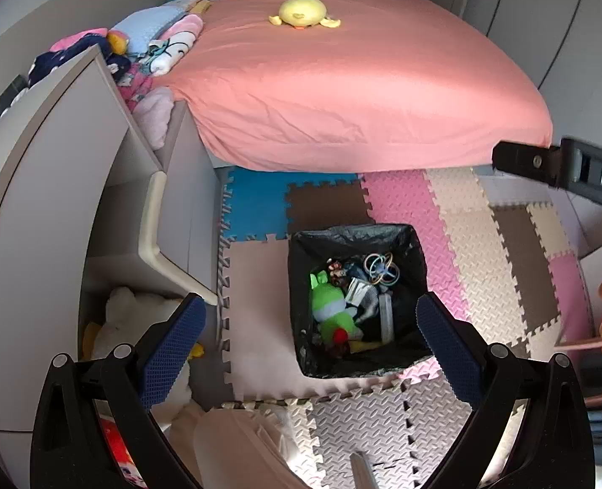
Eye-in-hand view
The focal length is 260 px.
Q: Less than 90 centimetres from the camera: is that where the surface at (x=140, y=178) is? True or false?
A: True
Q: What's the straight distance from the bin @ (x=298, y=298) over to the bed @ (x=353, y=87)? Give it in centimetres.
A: 58.0 centimetres
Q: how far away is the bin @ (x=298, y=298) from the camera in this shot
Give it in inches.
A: 23.0 inches
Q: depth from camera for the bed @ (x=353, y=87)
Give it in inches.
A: 24.4 inches
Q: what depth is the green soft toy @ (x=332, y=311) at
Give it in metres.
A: 0.694 metres
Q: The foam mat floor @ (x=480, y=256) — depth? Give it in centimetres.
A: 81.5 centimetres
